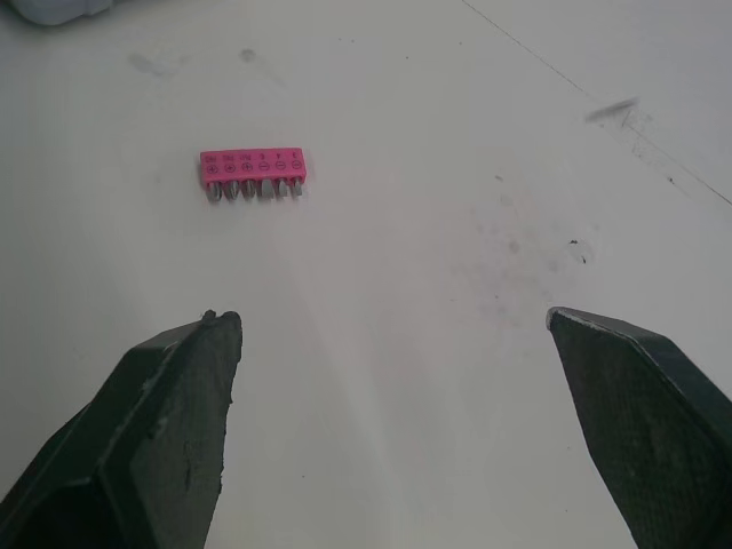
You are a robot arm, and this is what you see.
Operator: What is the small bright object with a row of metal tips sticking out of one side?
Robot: It is a pink holder with six screwdriver bits in it.
Operator: What's the z-distance of the spot at (x=588, y=97) from the camera? (in inches)
Robot: about 12.5 inches
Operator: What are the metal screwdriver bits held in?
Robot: A pink plastic strip
Operator: Let me know the depth of the bit holder at (x=254, y=170). (in inches)
Robot: about 8.1 inches
Operator: Measure the straight-line distance from the spot at (x=224, y=398) to the spot at (x=561, y=240). (in inches)
Robot: about 8.8 inches
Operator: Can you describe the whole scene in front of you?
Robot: I'm looking at a mostly bare white surface with some smudges, scuffs and a thin dark line at the upper right. A pink strip of screwdriver bits lies left of centre towards the top, and part of a grey object shows in the top left corner. My two dark gripper fingers are open at the lower left and lower right.
